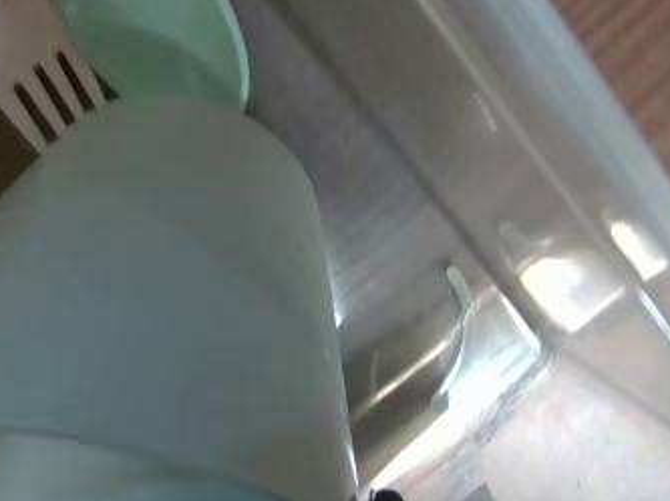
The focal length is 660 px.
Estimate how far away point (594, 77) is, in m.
0.155
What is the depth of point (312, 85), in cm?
15.2
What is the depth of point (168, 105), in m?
0.141
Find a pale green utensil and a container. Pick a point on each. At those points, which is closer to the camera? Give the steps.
Pale green utensil: at (155, 31), depth ≈ 14.3 cm
Container: at (592, 425), depth ≈ 17.8 cm
Comparison: 14.3 < 17.8
Closer: pale green utensil
